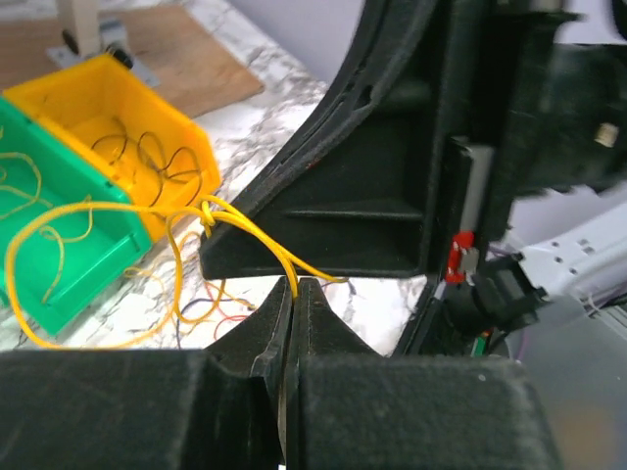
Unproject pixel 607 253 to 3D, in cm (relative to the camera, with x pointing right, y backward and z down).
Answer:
(30.3, -39.4, 1.4)

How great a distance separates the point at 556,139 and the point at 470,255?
0.047 meters

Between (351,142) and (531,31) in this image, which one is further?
(351,142)

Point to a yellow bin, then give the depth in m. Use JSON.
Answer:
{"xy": [119, 117], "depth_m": 0.461}

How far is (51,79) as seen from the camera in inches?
14.57

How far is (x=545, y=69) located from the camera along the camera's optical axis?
0.104 meters

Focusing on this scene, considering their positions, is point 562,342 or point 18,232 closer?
point 18,232

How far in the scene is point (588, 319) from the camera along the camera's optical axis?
2.346 feet

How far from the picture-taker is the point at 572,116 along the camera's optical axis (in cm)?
12.4

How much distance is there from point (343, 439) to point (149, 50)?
2.197 feet

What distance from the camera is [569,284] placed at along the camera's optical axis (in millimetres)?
417

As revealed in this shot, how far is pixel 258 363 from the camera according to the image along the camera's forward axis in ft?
0.214

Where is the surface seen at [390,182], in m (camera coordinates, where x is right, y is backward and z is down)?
(0.027, -0.138, -0.021)

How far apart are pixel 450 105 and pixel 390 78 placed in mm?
20

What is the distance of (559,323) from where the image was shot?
66.9cm

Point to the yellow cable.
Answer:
(263,238)

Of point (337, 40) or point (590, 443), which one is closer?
point (590, 443)

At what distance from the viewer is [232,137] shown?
569 mm
